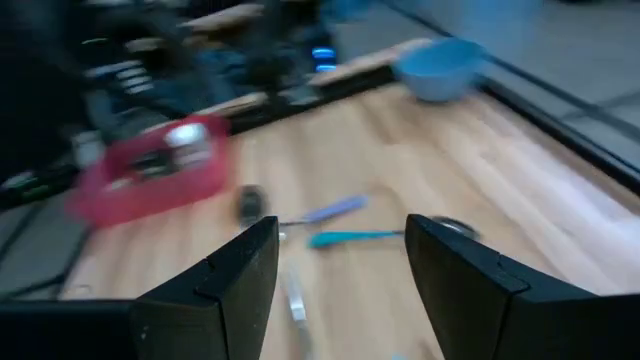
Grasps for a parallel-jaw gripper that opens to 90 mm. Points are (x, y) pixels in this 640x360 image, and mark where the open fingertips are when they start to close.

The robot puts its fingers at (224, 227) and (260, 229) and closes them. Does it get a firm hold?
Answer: No

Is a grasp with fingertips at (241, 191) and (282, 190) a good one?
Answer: No

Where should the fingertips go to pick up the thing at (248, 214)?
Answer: [[234, 201], [270, 215]]

